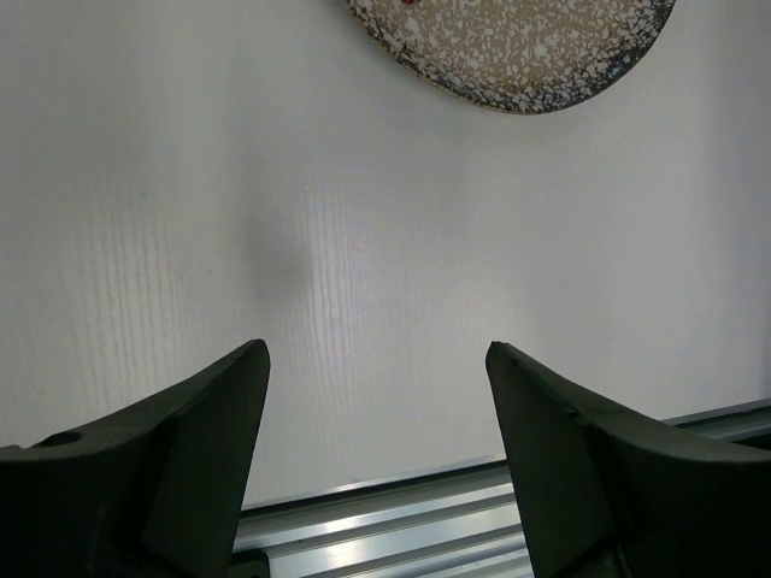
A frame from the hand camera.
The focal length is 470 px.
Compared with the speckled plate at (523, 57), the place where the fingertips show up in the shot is lower.
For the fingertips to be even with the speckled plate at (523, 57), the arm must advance 23 cm.
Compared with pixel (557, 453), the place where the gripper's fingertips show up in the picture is higher.
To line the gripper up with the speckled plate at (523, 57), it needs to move 9 cm right.
